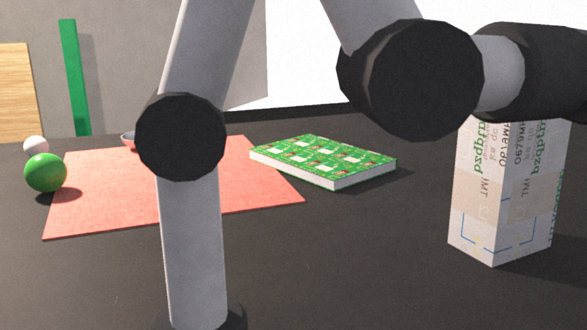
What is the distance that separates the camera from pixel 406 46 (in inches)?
8.92

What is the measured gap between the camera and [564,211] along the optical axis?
2.155 feet

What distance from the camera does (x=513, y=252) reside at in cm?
53.5

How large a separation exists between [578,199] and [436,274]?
0.310 m

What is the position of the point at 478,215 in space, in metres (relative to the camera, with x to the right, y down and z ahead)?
(0.193, 0.052, 0.528)

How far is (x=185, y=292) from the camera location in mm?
362

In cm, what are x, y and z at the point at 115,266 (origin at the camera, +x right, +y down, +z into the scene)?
(-18.9, 10.8, 53.7)

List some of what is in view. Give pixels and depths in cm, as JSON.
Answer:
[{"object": "box", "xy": [506, 187], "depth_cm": 49.9}, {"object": "book", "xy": [323, 161], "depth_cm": 79.7}, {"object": "ball", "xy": [45, 173], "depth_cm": 70.2}]

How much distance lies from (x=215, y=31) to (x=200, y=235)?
0.453ft

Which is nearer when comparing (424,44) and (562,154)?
(424,44)

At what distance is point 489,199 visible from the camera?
0.512 metres

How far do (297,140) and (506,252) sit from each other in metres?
0.460

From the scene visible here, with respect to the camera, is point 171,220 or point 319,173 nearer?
point 171,220

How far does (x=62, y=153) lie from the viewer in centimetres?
92.2

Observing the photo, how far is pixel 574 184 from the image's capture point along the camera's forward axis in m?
0.747

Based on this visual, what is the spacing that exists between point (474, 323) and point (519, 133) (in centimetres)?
18.4

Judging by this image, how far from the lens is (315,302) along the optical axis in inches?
18.49

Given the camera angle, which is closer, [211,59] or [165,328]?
[211,59]
